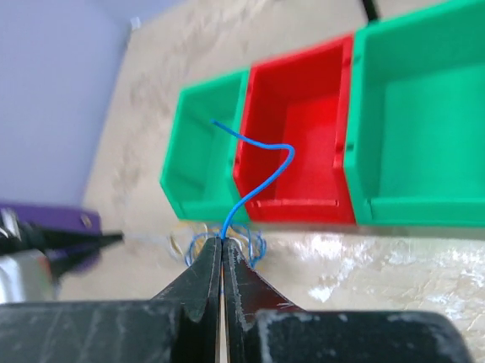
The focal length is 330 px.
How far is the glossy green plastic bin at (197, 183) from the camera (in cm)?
43.2
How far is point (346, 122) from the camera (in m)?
0.29
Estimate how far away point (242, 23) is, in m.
0.55
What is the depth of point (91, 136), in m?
0.79
